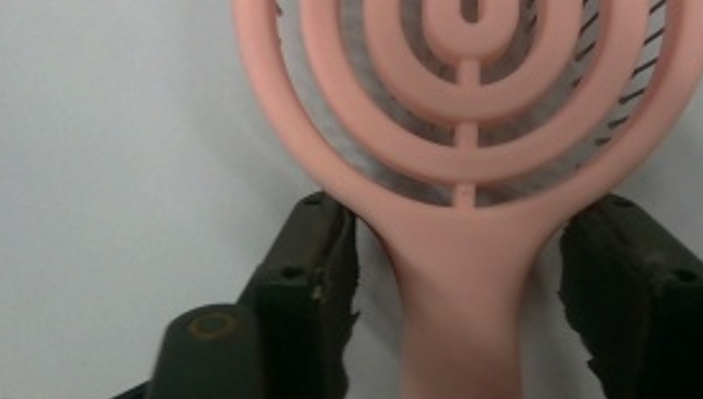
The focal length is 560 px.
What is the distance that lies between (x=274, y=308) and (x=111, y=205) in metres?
0.07

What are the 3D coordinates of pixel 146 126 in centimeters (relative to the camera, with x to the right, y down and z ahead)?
(-4.2, -1.5, 12.1)

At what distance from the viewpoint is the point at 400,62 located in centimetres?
8.8

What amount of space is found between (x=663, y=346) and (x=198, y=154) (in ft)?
0.31

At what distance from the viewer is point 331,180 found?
79 mm

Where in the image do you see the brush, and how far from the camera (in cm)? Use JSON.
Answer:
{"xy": [474, 88], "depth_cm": 8.7}

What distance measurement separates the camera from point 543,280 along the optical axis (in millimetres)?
114

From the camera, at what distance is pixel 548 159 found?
0.08m

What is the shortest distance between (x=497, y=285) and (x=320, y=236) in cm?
2.7

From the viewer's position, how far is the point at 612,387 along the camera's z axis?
0.07 meters

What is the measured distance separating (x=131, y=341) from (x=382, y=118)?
0.07 metres

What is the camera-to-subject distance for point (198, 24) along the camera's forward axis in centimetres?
12.0

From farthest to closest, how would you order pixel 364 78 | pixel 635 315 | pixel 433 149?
pixel 364 78 → pixel 433 149 → pixel 635 315

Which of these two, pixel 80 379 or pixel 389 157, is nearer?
pixel 389 157

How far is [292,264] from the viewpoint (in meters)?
0.07

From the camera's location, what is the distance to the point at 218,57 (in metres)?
0.12

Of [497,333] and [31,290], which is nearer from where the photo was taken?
[497,333]

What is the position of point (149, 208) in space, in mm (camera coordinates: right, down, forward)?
(-42, 2, 120)
